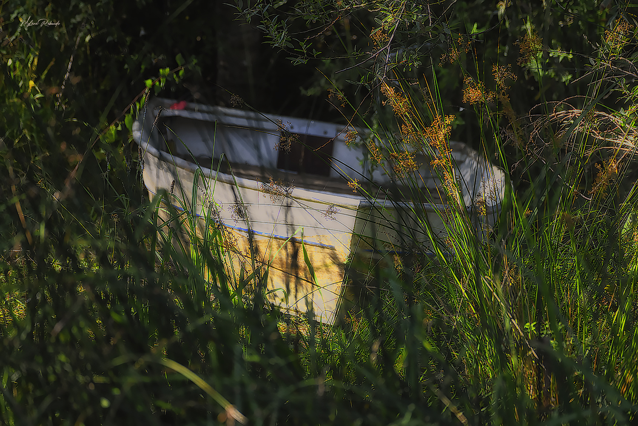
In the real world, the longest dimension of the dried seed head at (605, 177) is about 0.23 metres.
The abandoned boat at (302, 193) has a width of 1.43 metres.
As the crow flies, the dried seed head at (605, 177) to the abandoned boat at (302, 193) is 1.94 metres.
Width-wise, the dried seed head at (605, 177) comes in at 0.10 metres.
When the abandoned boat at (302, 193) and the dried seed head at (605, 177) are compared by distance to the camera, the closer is the dried seed head.
